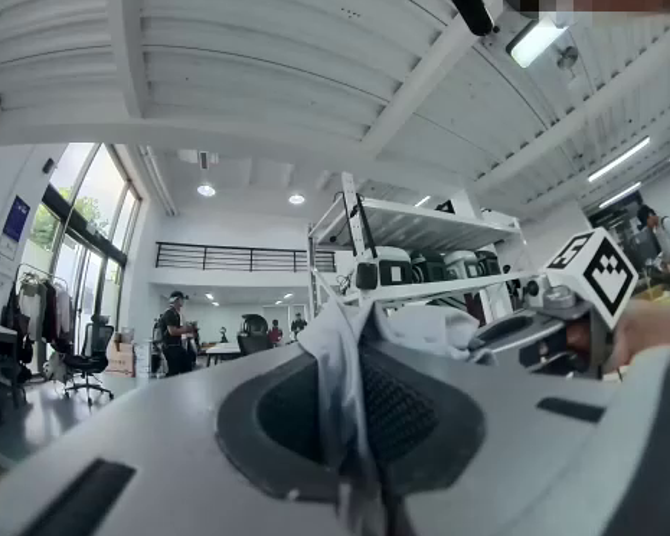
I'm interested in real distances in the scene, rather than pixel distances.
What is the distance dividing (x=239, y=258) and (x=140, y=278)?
2.982 m

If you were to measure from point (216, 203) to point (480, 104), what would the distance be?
751.8 cm

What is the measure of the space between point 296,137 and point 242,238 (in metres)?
5.987

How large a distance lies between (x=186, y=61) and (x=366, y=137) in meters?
1.572

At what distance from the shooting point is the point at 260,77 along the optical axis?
1.088 meters

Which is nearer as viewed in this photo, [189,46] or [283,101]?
[189,46]

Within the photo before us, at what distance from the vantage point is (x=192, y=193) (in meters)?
6.225

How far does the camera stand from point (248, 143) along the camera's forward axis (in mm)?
1400

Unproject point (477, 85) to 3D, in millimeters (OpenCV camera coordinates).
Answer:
(1183, -1421, 1166)

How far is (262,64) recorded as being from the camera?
0.982 m

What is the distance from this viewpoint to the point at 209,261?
6272 mm

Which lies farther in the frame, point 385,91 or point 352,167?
point 352,167

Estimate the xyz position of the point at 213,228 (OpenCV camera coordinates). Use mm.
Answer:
(-3991, -1194, 6491)

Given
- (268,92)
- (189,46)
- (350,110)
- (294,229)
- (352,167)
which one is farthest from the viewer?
(294,229)

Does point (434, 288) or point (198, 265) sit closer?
point (434, 288)

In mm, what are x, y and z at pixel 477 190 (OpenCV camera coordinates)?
(2006, -1008, 2558)

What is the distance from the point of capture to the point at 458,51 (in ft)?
2.620

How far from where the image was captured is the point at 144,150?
3.491 m

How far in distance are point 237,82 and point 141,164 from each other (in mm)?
5016

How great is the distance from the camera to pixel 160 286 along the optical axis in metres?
5.711

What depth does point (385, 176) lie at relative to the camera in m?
1.995

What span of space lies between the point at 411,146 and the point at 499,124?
3.241 feet

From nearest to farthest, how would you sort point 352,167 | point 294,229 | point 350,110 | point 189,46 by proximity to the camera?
point 189,46, point 350,110, point 352,167, point 294,229
